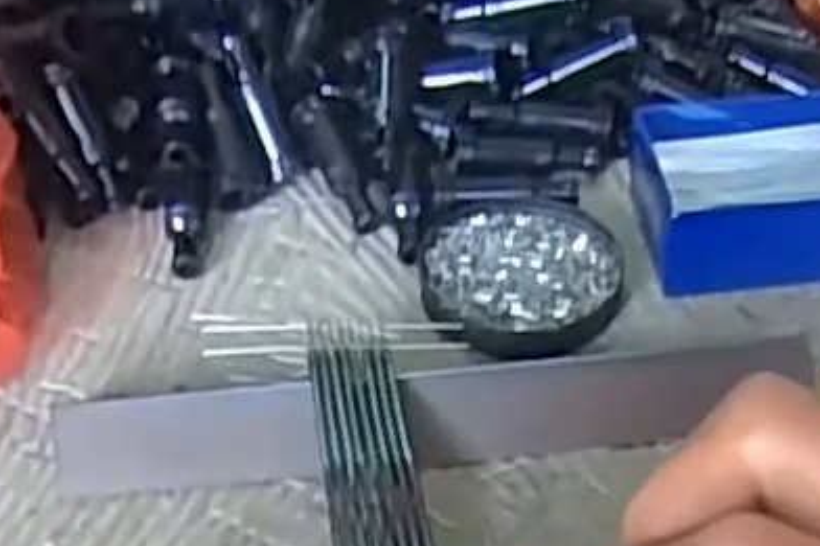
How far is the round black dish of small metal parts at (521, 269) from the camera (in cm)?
57.6
